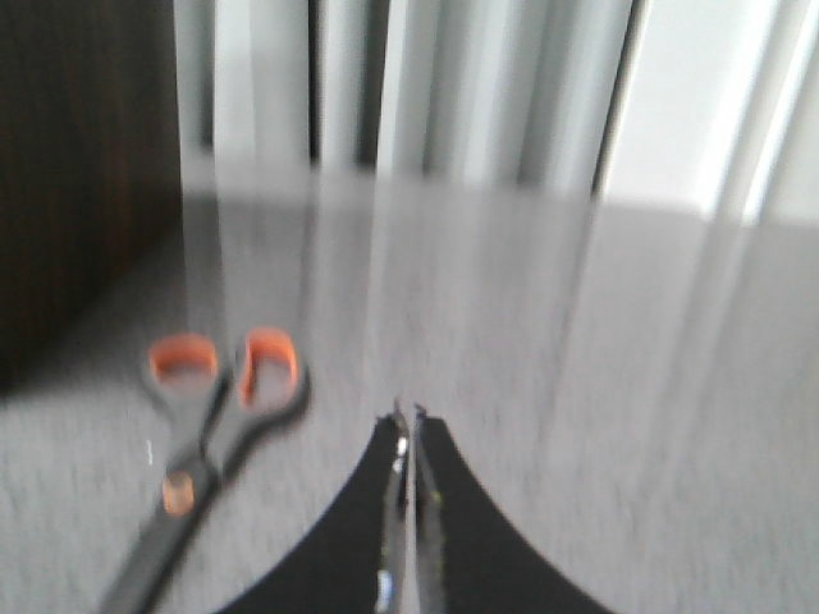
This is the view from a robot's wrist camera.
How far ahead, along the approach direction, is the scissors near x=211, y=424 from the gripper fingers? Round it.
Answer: 10 centimeters
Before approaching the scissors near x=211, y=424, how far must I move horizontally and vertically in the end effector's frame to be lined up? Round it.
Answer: left 7 centimeters / down 6 centimeters
